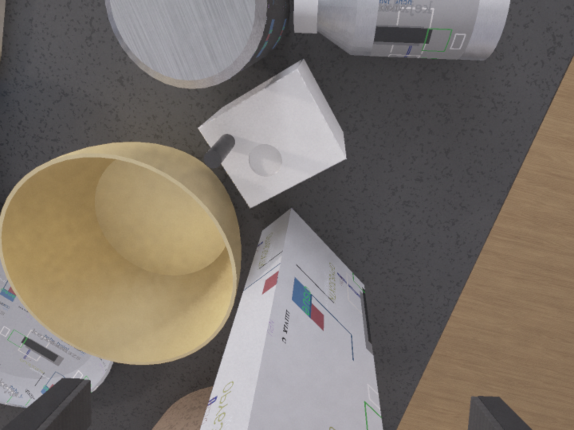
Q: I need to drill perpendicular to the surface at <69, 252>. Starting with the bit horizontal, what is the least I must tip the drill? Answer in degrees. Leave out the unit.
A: 15
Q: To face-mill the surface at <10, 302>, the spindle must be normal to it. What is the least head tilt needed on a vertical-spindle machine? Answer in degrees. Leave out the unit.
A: 0
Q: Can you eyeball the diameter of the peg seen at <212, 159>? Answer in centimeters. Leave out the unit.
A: 0.9
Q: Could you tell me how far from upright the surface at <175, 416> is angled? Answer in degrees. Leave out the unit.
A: 13
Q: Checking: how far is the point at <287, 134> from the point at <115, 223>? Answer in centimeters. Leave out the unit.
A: 17.6
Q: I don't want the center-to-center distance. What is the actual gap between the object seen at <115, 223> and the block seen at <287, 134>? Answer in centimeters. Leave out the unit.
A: 1.4
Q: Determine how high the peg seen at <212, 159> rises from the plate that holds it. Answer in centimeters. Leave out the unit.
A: 3.5
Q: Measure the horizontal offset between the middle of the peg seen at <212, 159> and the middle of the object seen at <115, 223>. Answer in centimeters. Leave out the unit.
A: 10.1
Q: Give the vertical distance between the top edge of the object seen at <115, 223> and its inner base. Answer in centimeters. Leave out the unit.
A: 8.2
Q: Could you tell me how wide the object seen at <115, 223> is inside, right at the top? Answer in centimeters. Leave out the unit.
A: 14.3
